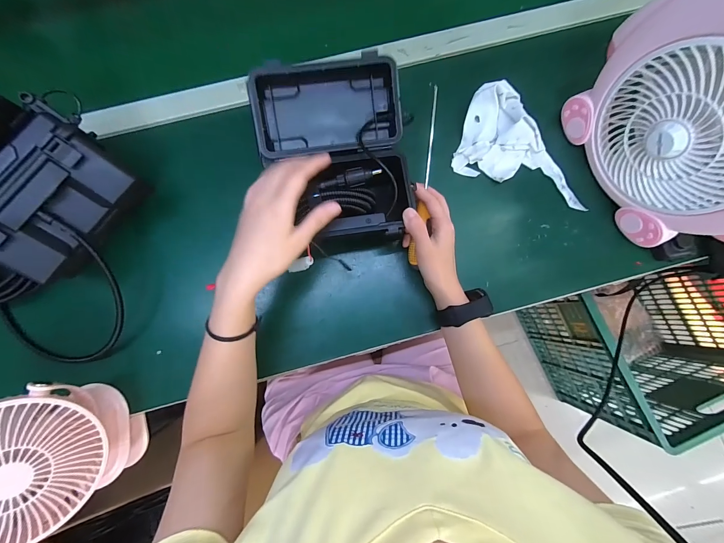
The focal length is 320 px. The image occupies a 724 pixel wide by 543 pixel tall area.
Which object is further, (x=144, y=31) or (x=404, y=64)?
(x=144, y=31)

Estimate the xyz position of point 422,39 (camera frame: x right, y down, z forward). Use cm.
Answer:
(9.5, -36.1, 49.0)

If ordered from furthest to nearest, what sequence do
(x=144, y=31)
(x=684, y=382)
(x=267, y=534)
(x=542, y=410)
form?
1. (x=542, y=410)
2. (x=684, y=382)
3. (x=144, y=31)
4. (x=267, y=534)

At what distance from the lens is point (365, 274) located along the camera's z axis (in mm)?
453

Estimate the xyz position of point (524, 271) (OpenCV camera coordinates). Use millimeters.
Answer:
(238, -1, 463)

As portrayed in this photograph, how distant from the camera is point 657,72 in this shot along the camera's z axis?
0.35 m

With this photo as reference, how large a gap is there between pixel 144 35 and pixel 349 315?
855 mm

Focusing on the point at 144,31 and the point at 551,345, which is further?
the point at 551,345

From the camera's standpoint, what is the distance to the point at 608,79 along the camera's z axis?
39.6 centimetres

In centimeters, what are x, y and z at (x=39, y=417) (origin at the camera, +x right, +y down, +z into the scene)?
(-33.2, 15.0, 32.5)

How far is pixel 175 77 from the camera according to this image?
834mm

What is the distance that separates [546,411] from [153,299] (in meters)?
1.21

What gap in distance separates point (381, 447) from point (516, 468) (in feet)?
0.33

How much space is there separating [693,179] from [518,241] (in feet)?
0.61

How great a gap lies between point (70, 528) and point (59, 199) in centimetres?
63.1

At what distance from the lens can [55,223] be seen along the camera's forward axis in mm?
356

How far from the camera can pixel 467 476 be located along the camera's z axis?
22.5 cm

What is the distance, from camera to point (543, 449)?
0.34 metres

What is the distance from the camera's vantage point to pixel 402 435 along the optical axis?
26.8cm

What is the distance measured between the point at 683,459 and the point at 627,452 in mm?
187

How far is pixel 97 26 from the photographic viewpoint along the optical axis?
69.3 cm

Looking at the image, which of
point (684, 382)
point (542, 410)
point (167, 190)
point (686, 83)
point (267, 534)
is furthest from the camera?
point (542, 410)
